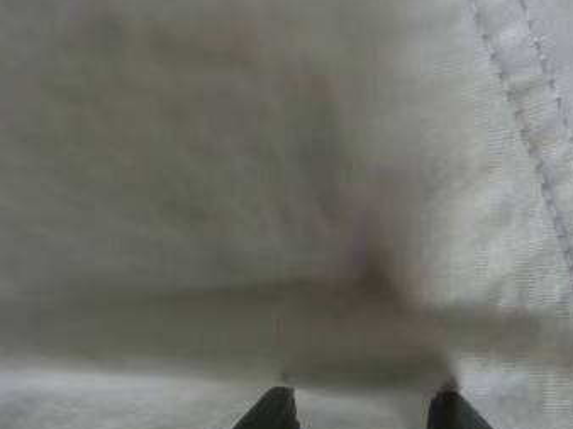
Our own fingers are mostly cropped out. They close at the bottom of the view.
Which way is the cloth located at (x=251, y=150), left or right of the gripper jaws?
left

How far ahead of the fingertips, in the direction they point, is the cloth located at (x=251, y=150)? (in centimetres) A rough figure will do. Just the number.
2

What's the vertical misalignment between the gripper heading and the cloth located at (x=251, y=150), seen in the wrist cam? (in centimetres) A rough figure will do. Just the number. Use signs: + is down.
-4

